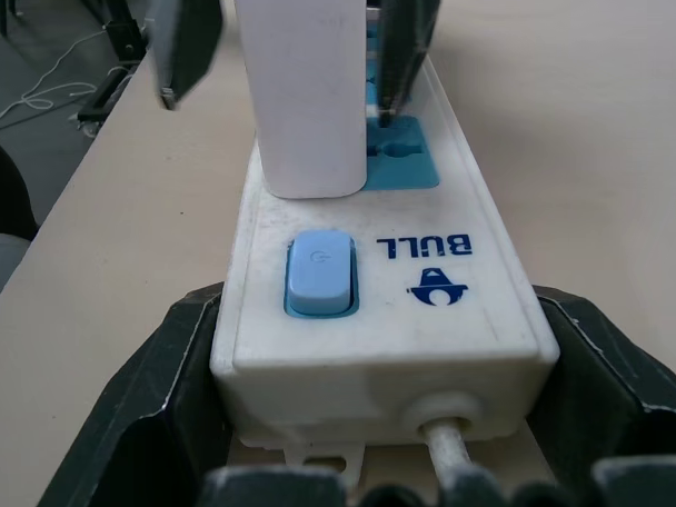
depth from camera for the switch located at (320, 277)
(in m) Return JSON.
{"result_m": 0.074}
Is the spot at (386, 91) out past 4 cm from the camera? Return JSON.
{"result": true}
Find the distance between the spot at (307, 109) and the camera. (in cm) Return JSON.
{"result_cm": 8.4}
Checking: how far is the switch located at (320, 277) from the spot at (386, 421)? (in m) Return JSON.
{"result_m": 0.028}
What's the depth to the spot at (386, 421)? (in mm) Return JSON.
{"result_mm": 77}
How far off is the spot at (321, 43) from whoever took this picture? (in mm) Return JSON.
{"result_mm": 76}
